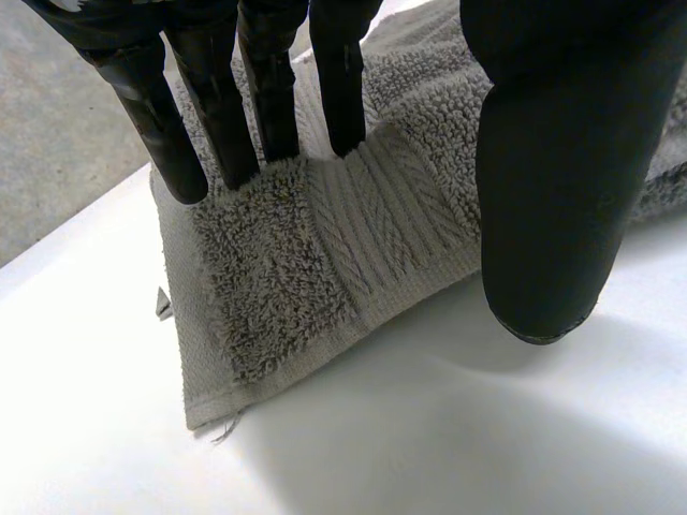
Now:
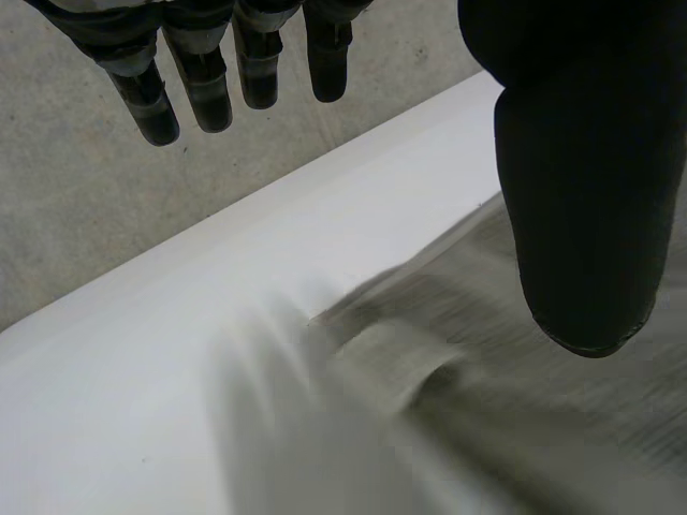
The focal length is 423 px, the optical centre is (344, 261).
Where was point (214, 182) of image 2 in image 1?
[35, 198]
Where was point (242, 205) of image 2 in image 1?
[78, 219]
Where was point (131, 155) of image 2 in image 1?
out of view
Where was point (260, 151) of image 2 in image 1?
[90, 151]
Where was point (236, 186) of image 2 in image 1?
[68, 197]
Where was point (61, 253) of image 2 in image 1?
out of view
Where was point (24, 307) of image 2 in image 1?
out of view
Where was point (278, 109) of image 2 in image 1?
[102, 96]
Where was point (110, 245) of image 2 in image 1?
out of view
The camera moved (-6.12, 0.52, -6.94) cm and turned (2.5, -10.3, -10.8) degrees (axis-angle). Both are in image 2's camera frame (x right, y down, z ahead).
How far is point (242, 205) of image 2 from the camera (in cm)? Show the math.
In image 1: (78, 219)
Lens distortion: small
With the camera's turn undone = (78, 219) rotated by (-2.5, 10.3, 10.8) degrees = (184, 202)
Disparity in x = 184 - 242 = -58 px
Pixels from centre = 184 - 344 = -160 px
Depth = (focal length * move right - pixels from centre * move ahead) / disparity = (423 * (-6.12) - (-160) * (-6.94)) / (-58) = (-2588.76 - 1110.4) / (-58) = -3699.16 / (-58) = 63.8 cm
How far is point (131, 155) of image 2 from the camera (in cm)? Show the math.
In image 1: out of view, so can't triangulate
Estimated depth: about 57.5 cm
